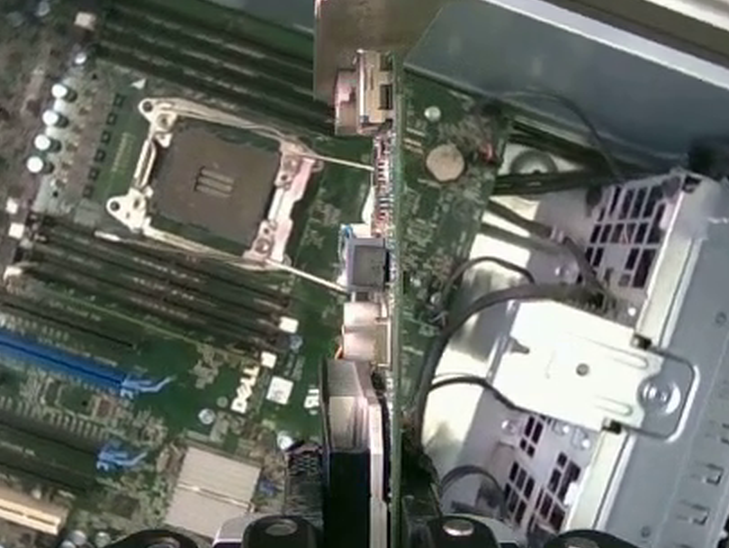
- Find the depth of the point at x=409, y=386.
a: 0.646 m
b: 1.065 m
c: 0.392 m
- c: 0.392 m
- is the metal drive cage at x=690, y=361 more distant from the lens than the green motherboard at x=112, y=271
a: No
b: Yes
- a: No
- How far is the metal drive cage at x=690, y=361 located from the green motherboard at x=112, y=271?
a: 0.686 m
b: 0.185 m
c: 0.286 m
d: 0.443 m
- c: 0.286 m
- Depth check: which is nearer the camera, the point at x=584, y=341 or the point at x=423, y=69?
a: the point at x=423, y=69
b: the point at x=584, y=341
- b: the point at x=584, y=341
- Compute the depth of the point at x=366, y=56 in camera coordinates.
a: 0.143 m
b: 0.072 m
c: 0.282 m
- a: 0.143 m
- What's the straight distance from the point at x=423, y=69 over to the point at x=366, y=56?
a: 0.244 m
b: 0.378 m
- a: 0.244 m
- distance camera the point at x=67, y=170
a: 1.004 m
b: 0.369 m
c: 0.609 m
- b: 0.369 m
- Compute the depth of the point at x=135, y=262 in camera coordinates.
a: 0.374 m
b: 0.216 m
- a: 0.374 m
